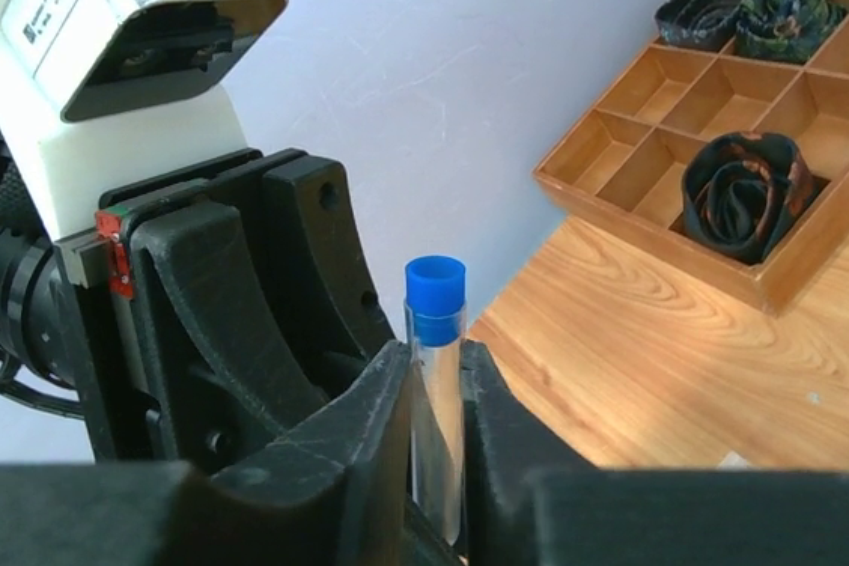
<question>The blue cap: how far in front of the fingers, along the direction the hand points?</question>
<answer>About 0.9 cm</answer>
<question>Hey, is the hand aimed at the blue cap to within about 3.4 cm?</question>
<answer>Yes</answer>
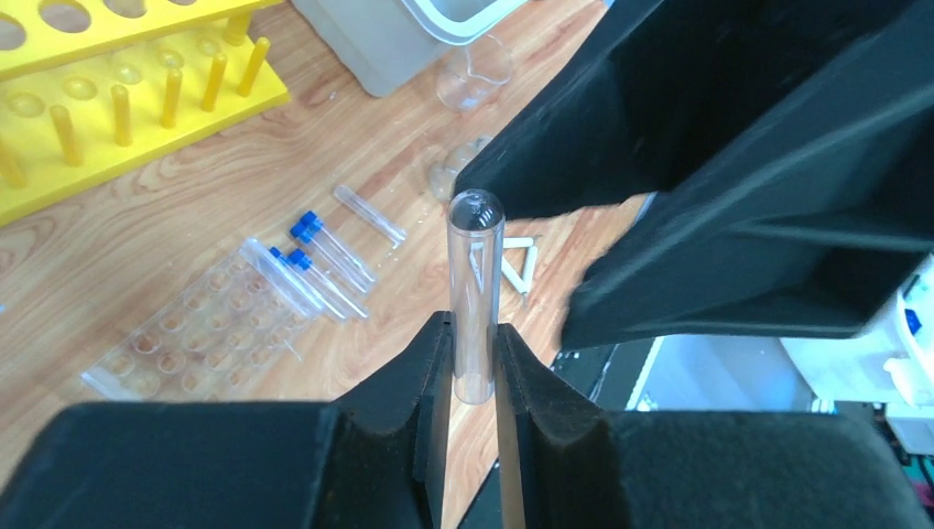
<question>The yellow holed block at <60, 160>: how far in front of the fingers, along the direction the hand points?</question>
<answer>About 16.2 cm</answer>
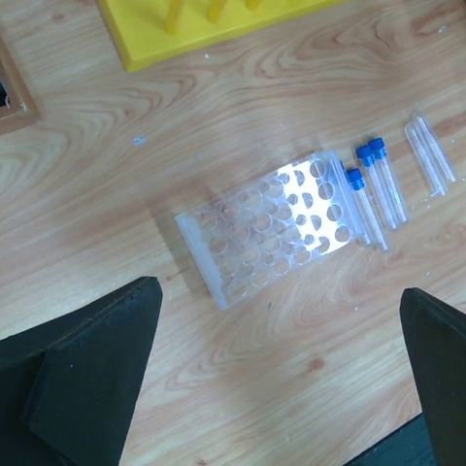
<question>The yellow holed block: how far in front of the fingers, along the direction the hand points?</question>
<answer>About 21.4 cm</answer>
